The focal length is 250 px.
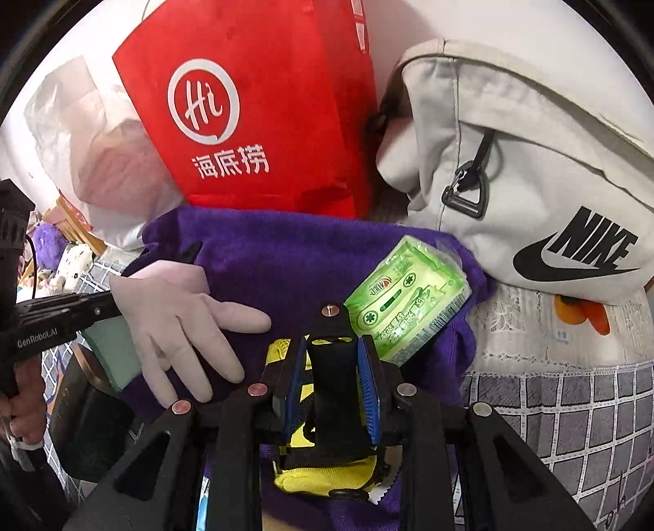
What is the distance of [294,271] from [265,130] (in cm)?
12.2

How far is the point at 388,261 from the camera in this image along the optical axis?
0.158 m

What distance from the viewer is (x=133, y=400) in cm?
13.5

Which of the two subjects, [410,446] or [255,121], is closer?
[410,446]

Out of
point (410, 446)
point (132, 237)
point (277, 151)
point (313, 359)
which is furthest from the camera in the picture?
point (132, 237)

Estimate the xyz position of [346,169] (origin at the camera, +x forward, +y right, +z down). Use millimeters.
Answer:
(183, 11, -85)

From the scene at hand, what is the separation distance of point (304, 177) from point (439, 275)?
131mm

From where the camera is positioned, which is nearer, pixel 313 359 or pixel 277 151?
pixel 313 359

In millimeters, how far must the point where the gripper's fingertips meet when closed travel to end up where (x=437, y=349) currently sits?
62

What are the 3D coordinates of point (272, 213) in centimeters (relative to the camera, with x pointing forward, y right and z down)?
(22.7, -5.7, -6.1)

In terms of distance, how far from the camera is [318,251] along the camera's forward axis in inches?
8.76

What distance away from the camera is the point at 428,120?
140 millimetres

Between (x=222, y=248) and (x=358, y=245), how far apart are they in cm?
15.2

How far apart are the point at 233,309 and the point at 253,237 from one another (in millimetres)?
100

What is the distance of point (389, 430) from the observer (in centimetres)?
6.5

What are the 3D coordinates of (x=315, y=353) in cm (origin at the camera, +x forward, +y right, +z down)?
(11.6, -0.8, 3.6)

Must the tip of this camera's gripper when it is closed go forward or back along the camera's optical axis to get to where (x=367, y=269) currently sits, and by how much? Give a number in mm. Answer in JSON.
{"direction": "forward", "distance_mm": 72}

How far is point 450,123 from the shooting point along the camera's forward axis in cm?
13.3

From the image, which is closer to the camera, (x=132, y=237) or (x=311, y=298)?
(x=311, y=298)

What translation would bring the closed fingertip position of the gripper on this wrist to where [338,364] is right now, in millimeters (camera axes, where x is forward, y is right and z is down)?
(-13, 2, 5)

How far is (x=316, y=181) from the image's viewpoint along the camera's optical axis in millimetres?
194

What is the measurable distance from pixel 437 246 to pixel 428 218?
31 mm

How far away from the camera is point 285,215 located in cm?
22.1

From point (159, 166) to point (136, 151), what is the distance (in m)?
0.043

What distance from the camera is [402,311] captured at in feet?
0.452

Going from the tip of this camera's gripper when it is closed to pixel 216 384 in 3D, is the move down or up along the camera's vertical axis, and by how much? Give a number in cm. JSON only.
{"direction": "down", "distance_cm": 4.5}

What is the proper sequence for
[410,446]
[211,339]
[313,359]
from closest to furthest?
1. [410,446]
2. [313,359]
3. [211,339]
